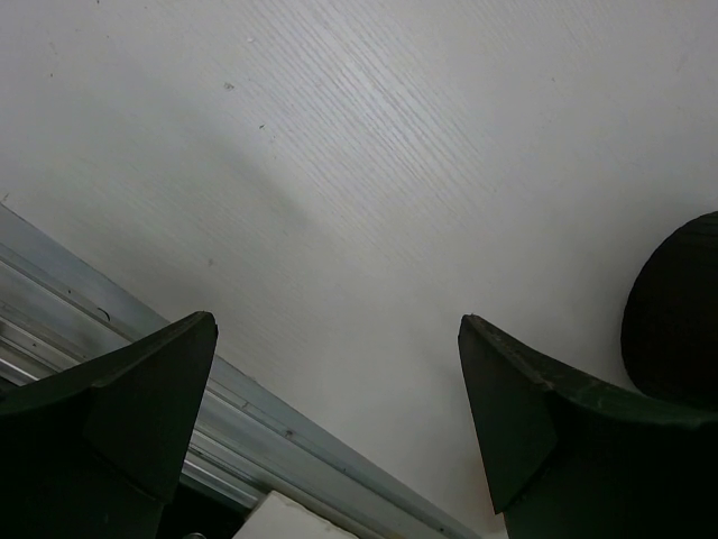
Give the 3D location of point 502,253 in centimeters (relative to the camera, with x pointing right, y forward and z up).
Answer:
(11.2, 32.5, 1.5)

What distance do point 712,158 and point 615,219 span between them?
9.9 centimetres

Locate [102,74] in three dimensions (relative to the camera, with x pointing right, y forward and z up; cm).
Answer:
(-13.5, 23.7, 10.8)

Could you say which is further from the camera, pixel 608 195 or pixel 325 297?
pixel 608 195

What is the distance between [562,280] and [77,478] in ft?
1.129

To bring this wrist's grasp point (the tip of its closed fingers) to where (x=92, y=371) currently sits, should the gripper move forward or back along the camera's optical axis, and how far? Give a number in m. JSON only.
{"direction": "back", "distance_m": 0.057}

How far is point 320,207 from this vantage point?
0.284 metres

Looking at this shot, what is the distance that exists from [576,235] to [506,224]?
6.3 centimetres

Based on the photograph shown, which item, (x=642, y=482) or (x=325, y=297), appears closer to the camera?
(x=642, y=482)

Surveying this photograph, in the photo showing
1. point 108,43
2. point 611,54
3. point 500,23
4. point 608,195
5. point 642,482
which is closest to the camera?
point 642,482

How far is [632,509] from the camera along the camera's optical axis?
6.2 cm

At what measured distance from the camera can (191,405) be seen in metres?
0.130

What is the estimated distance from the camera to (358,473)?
35.0 centimetres

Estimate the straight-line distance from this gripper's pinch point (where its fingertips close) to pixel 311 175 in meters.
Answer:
0.151

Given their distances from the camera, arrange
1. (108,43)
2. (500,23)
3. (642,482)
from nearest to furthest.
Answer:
1. (642,482)
2. (108,43)
3. (500,23)

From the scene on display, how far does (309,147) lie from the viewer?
273 millimetres

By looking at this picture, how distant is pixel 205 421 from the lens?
1.019ft

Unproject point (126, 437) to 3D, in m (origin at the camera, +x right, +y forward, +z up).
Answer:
(-0.048, 0.093, -0.035)

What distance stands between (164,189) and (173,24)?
90 millimetres

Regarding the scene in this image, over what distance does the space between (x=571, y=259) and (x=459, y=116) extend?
0.146 metres

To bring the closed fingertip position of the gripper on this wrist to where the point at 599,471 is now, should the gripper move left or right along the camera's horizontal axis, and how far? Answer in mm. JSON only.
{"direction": "right", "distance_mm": 43}

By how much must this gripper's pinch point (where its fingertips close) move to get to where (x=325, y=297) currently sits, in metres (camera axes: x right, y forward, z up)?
(-0.011, 0.150, 0.001)

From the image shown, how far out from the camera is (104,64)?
9.28 inches

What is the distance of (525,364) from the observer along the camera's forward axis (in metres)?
0.098

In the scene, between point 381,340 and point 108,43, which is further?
point 381,340

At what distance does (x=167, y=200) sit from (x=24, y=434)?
0.216 m

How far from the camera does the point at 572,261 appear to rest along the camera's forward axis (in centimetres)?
34.2
